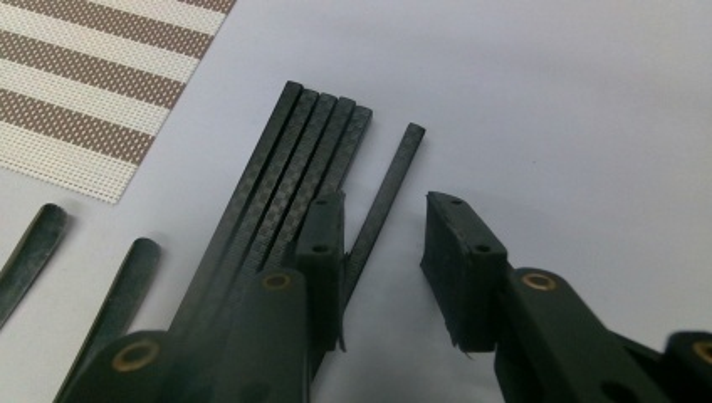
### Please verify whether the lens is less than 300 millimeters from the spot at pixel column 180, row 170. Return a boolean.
True

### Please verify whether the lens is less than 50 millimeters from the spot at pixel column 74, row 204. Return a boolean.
False

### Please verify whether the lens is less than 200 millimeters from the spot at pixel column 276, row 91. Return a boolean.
True

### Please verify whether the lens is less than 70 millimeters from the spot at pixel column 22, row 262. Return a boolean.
False

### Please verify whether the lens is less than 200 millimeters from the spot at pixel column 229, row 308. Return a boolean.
True

